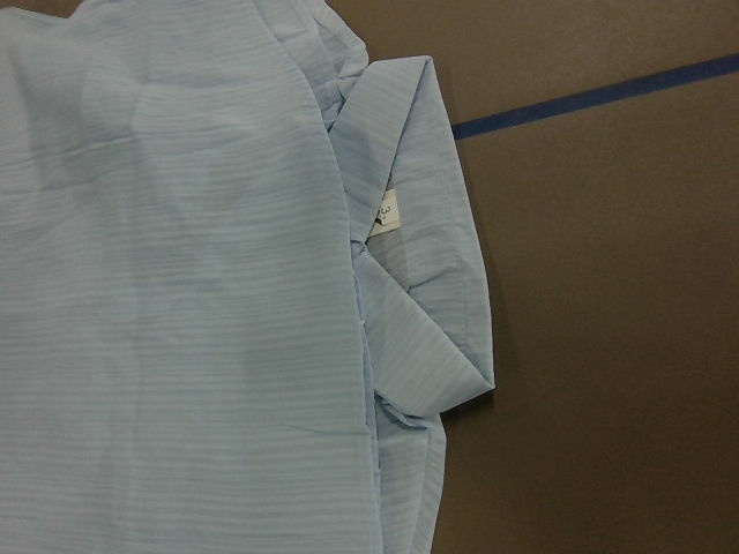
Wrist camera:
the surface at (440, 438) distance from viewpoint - 0.28 metres
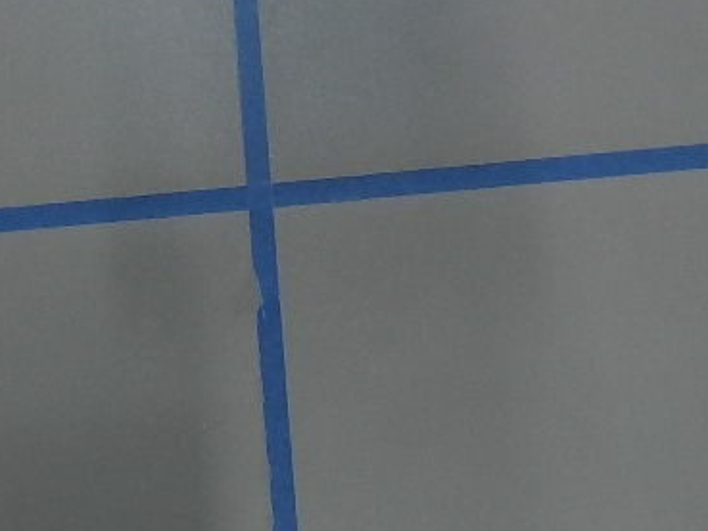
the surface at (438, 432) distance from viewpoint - 0.35 metres
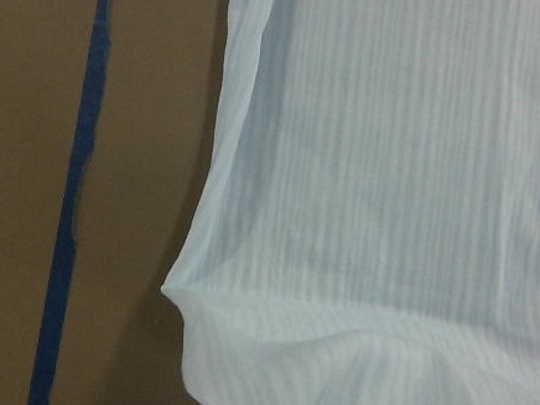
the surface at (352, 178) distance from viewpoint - 0.25 metres
